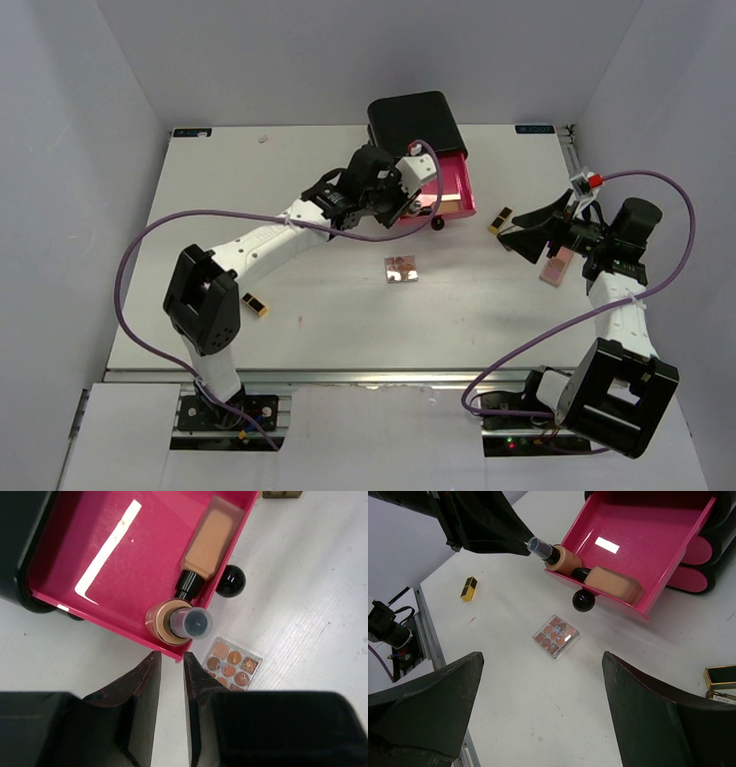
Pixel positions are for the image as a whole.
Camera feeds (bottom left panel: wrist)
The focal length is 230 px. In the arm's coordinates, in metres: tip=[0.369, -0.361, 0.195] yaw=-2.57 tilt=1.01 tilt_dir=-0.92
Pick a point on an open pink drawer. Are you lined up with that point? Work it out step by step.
Open pink drawer: pixel (109, 560)
Spot straight below the gripper: (193, 658)
Offset right in the image ≈ -0.069 m
Offset up in the image ≈ 0.092 m
Image right, in the arm's axes = (cos(yaw), sin(yaw)) = (cos(-2.57), sin(-2.57)) = (-0.841, -0.541)
Image up, in the arm's axes = (-sin(yaw), cos(yaw)) = (0.541, -0.841)
Move = offset right × image right + offset up × image up = -0.069 × (-0.841, -0.541) + 0.092 × (0.541, -0.841) = (0.108, -0.040) m
Goal = tip + move = (0.369, -0.361) + (0.108, -0.040) = (0.477, -0.401) m
Distance to move = √(0.108² + (-0.040)²) = 0.115 m
Lined up (within 0.02 m)? 0.115 ≥ 0.02, so no
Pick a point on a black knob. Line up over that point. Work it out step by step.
Black knob: pixel (230, 581)
Spot straight below the gripper: (193, 658)
Offset right in the image ≈ 0.043 m
Offset up in the image ≈ 0.067 m
Image right, in the arm's axes = (cos(yaw), sin(yaw)) = (cos(-2.57), sin(-2.57)) = (-0.841, -0.541)
Image up, in the arm's axes = (-sin(yaw), cos(yaw)) = (0.541, -0.841)
Move = offset right × image right + offset up × image up = 0.043 × (-0.841, -0.541) + 0.067 × (0.541, -0.841) = (0.000, -0.080) m
Goal = tip + move = (0.369, -0.361) + (0.000, -0.080) = (0.369, -0.441) m
Distance to move = √(0.000² + (-0.080)²) = 0.080 m
Already lined up (within 0.02 m)? 0.080 ≥ 0.02, so no
